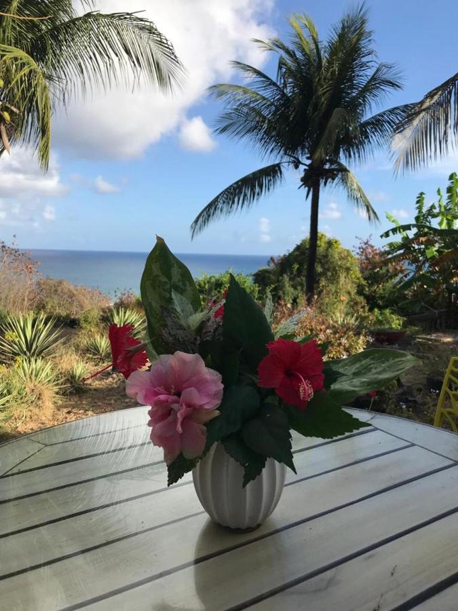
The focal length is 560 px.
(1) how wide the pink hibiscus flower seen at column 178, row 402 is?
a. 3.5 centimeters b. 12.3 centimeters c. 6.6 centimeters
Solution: b
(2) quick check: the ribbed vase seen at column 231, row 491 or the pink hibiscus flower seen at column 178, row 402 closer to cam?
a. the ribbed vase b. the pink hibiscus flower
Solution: b
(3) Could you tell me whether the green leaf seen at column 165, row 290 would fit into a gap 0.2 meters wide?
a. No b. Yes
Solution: b
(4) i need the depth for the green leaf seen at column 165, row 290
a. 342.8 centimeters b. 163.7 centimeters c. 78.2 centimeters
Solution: c
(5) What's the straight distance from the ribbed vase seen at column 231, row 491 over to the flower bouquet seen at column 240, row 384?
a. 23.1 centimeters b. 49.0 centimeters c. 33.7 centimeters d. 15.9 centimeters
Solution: d
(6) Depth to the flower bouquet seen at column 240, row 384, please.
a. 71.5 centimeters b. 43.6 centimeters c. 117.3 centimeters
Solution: a
